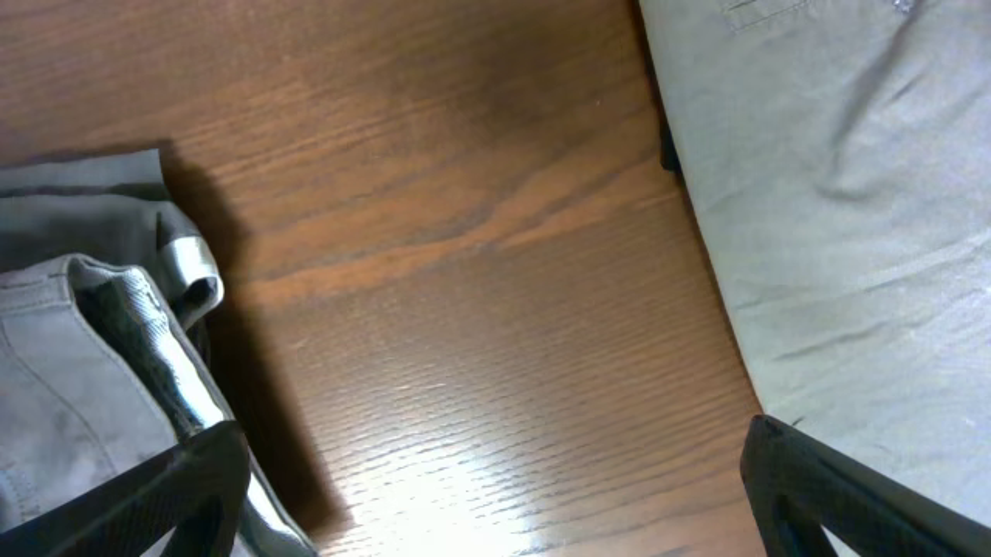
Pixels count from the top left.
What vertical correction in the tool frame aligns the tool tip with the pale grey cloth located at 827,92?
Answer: 54 mm up
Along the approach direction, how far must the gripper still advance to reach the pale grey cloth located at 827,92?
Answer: roughly 171 mm
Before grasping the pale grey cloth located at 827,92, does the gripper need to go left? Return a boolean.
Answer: false
